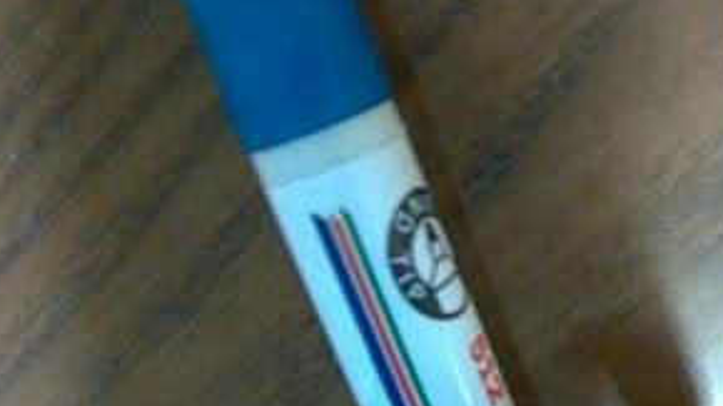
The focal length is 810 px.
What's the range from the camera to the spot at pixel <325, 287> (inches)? 3.1 inches
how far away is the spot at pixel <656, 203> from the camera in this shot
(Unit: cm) 8.6 centimeters
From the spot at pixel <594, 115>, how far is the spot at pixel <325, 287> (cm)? 3.4 centimeters
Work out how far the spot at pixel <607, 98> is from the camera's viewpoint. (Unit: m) 0.084 meters
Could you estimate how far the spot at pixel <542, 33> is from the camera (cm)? 8.4 centimeters
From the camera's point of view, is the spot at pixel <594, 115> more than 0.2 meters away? Nope
